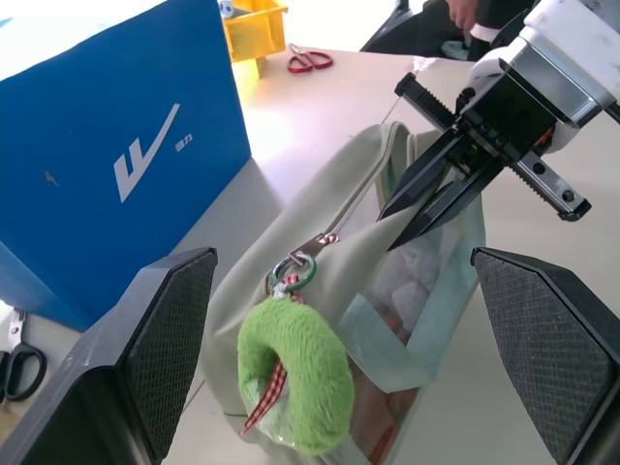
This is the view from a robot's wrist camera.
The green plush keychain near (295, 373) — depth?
0.128 m
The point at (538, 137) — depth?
0.186 m
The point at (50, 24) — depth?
0.318 m
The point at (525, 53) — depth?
0.171 m
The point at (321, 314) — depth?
0.156 m
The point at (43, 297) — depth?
0.338 m
